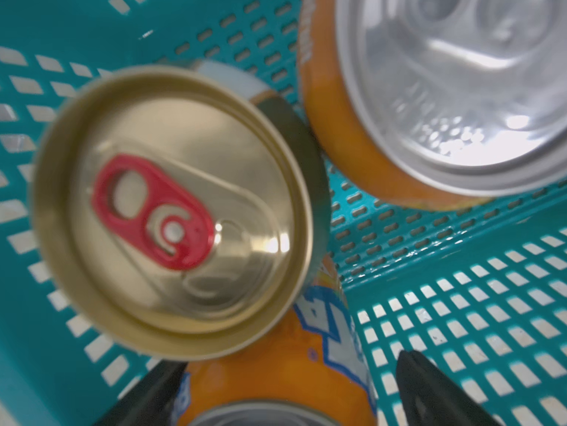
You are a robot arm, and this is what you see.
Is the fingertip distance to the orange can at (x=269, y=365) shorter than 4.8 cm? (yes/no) Yes
